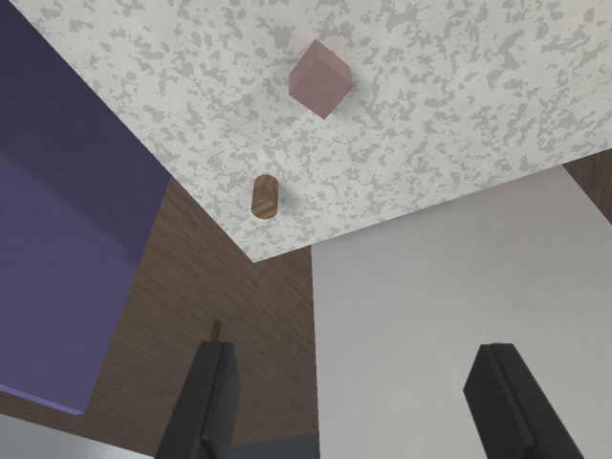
[request] Please tell me the depth of the surface at (346, 83) as seen from the camera.
[reply] About 13.1 inches.
[request] What's the depth to the cube near (319, 79)?
[reply] About 13.0 inches.
[request] Between the cylinder near (265, 197) and the surface at (576, 271), how much farther out is the latter?
[reply] About 7.9 inches.
[request] Please identify which of the surface at (62, 314) and the surface at (557, 33) is nearest the camera.
[reply] The surface at (557, 33).
[request] So which is further, the surface at (332, 348) or the surface at (532, 364)?
[reply] The surface at (332, 348).
[request] Tell me how far it is between the cube near (319, 79) and the cylinder near (265, 197).
[reply] About 6.0 inches.
[request] How far is the surface at (557, 33) located from the surface at (71, 223)?
[reply] About 28.9 inches.
